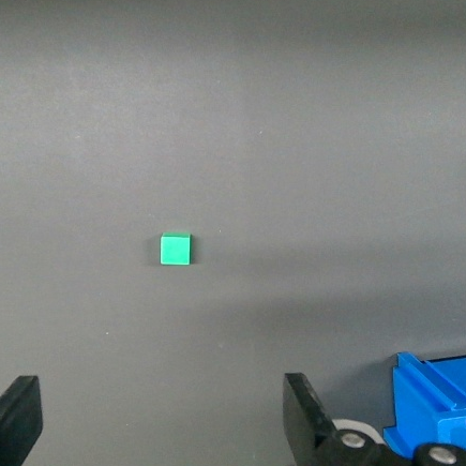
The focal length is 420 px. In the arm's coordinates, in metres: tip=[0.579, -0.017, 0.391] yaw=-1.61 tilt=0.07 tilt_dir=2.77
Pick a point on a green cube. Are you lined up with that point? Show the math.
Green cube: at (177, 250)
Spot straight below the gripper: (189, 247)
Offset right in the image: about -0.016 m
Offset up in the image: about -0.004 m
Image right, in the arm's axes = (cos(yaw), sin(yaw)) = (cos(-1.61), sin(-1.61)) = (-0.039, -0.999)
Image up, in the arm's axes = (-sin(yaw), cos(yaw)) = (0.999, -0.039)
Move = offset right * image right + offset up * image up = -0.016 * (-0.039, -0.999) + (-0.004) * (0.999, -0.039) = (-0.003, 0.016) m
Goal = tip + move = (0.579, -0.017) + (-0.003, 0.016) = (0.576, -0.001) m
Length of the move = sqrt((-0.003)^2 + 0.016^2) = 0.016 m
Lined up (within 0.02 m)? 0.016 < 0.02, so yes
